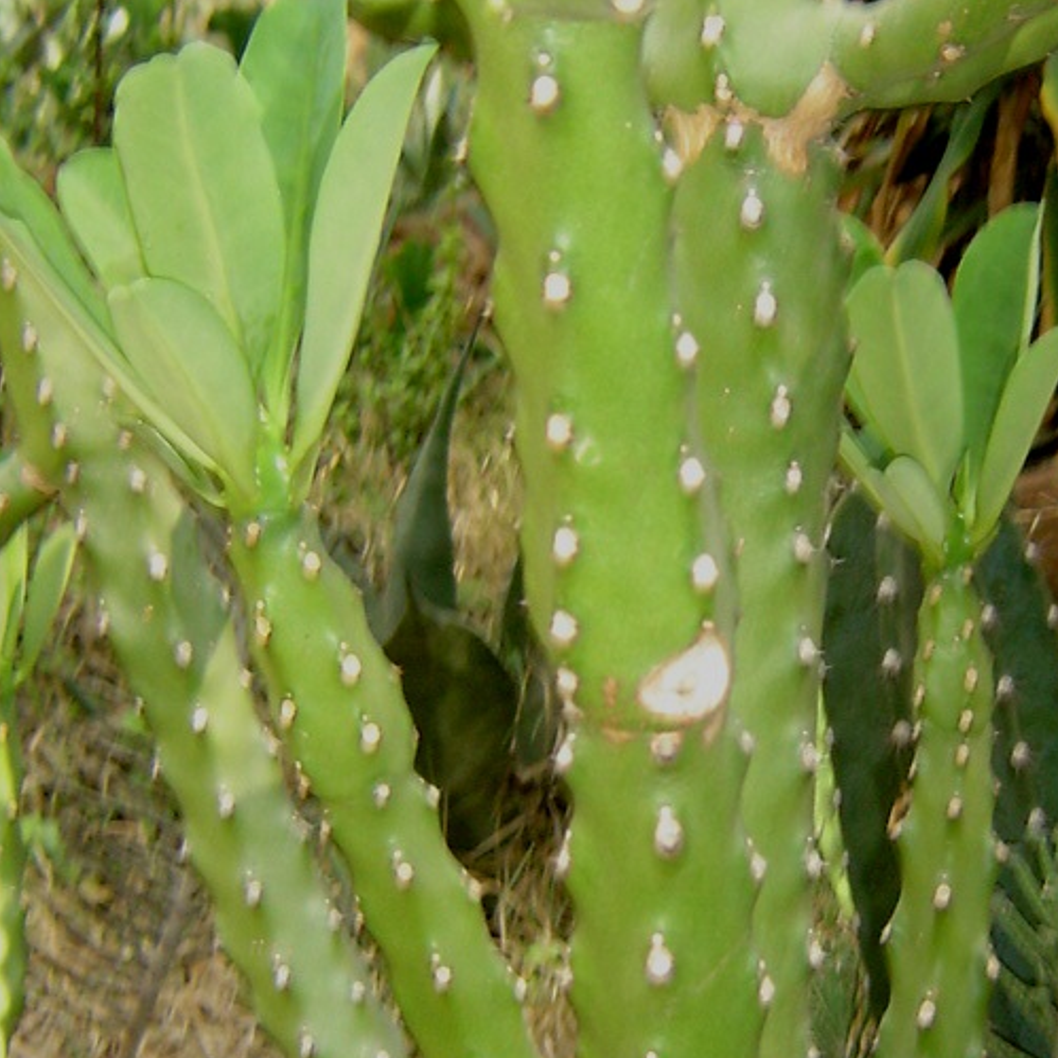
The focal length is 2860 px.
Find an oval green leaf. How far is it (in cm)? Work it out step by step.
Location: (353, 240)
Edges: (297, 467), (401, 56)
Size in the image = √((401 − 297)² + (467 − 56)²) = 424 px
Physical size ≈ 9.7 cm
Distance = focal length × physical size ÷ size in the image = 2860 × 9.7 ÷ 424 = 65.4 cm
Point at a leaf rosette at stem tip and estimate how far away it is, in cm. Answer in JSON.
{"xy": [210, 240], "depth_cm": 64.0}
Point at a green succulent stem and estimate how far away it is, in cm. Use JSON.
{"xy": [232, 785], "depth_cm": 73.3}
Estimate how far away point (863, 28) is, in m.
0.68
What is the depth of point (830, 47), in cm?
68.8
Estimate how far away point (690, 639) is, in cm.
61.9
